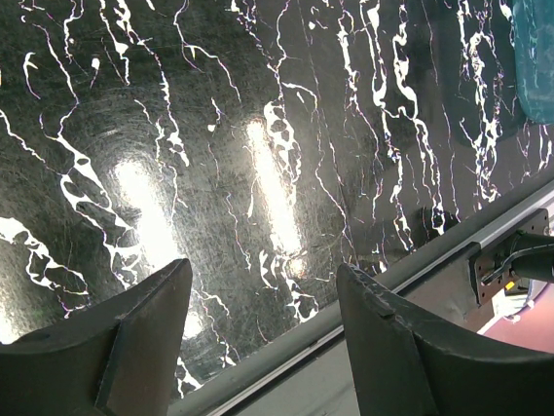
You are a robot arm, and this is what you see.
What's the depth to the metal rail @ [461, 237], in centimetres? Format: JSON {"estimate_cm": 49.7}
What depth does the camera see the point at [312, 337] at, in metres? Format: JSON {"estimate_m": 0.369}
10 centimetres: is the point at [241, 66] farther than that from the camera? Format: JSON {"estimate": true}
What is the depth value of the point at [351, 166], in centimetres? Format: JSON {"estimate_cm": 37.9}
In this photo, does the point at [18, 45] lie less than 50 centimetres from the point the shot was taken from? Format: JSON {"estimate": true}
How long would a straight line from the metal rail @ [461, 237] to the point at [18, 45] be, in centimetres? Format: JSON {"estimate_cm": 49.9}
